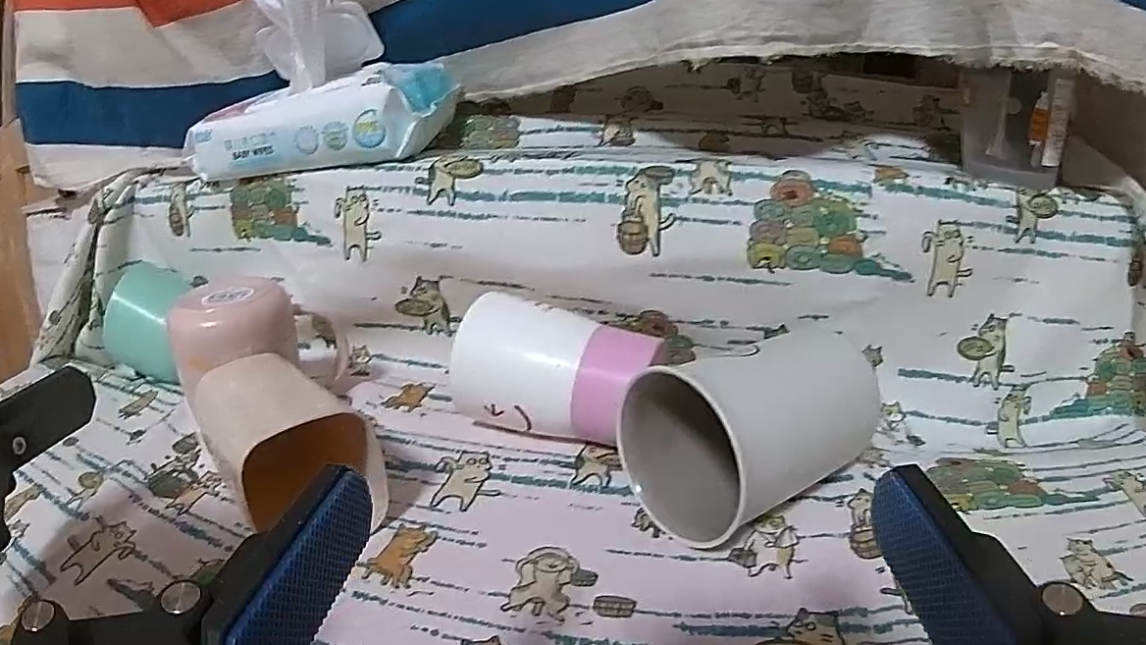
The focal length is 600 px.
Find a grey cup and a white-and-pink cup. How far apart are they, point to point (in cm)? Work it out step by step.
Grey cup: pixel (741, 425), depth ≈ 22.4 cm
White-and-pink cup: pixel (554, 367), depth ≈ 31.2 cm
Offset across the image ≈ 8.2 cm
Depth offset = 31.2 − 22.4 = 8.8 cm
Straight-line distance = √(offset across the image² + depth offset²) = √(8.2² + 8.8²) = 12.0 cm
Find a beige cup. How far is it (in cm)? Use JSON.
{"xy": [285, 436], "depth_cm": 21.2}
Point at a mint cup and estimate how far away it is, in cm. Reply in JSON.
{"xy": [143, 312], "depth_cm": 36.8}
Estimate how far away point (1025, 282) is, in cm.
35.3
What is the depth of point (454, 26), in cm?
42.2
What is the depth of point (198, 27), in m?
0.41
